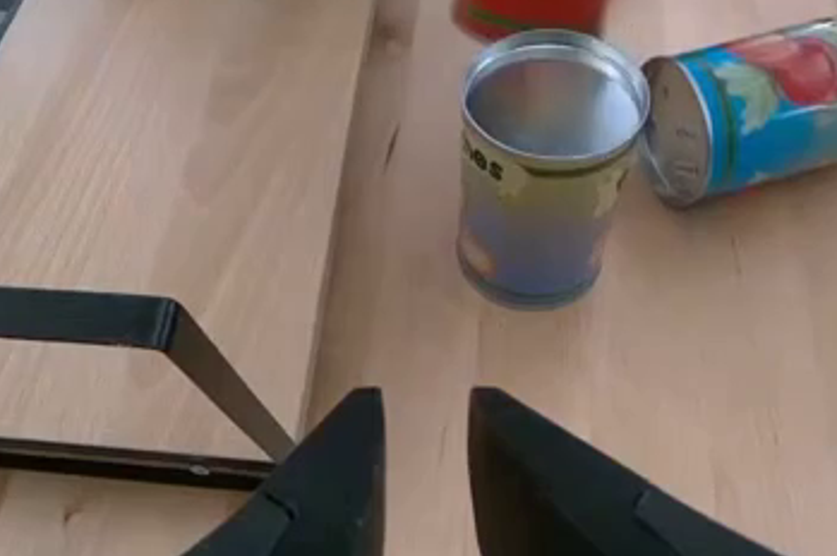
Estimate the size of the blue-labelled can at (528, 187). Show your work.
Actual size: about 11.5 cm
Edges: (495, 300), (575, 34)
Size in pixels = sqrt((575 - 495)^2 + (300 - 34)^2) = 278 px
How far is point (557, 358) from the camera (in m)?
0.33
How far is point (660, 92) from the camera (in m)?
0.35
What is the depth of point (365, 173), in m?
0.40
